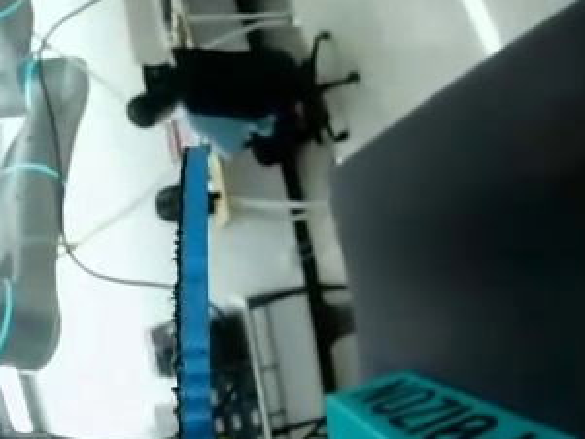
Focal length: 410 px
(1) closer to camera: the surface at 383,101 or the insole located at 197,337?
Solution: Closer: the insole located at 197,337
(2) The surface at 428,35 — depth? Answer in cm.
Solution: It's roughly 149.1 cm from the lens.
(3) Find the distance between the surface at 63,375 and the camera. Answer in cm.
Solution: The camera is 259.9 cm from the surface at 63,375.
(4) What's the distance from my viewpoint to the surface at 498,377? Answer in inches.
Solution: Estimated at 17.5 in.
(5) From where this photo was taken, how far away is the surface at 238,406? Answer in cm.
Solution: 254.5 cm.
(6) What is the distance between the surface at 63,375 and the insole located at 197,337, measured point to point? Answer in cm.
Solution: ~324.9 cm
